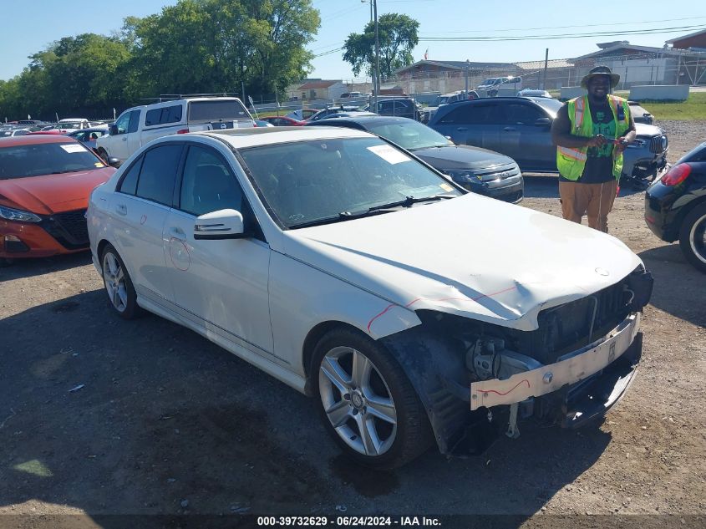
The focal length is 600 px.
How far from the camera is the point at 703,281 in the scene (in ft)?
19.2

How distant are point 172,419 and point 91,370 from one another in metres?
1.18

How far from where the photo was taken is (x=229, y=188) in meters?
3.97

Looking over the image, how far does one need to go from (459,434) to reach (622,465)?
0.98 meters

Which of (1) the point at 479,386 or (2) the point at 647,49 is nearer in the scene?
(1) the point at 479,386

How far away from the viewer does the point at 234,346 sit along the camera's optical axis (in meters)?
3.93

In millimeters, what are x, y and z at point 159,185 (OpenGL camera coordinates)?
(-1537, 625, -4754)

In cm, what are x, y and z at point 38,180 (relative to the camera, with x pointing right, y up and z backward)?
(-429, 114, -813)

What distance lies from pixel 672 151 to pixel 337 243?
48.1 feet

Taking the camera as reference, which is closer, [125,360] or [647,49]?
[125,360]

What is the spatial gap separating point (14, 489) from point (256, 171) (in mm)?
2281

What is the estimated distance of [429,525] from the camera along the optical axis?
2.79m

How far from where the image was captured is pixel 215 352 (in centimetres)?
478

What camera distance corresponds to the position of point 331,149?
4355mm

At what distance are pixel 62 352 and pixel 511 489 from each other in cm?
383

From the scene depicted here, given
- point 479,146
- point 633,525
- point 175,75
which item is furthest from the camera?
point 175,75

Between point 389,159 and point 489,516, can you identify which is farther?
point 389,159

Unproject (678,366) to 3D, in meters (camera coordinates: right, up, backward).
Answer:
(2.28, -0.71, -4.18)

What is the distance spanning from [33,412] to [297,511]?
2200 mm

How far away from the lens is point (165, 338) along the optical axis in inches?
202

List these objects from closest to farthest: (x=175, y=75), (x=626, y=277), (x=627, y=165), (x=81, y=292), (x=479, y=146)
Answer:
(x=626, y=277) → (x=81, y=292) → (x=627, y=165) → (x=479, y=146) → (x=175, y=75)

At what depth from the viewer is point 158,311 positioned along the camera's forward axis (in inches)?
191

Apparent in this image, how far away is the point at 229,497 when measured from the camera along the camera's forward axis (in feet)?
10.0
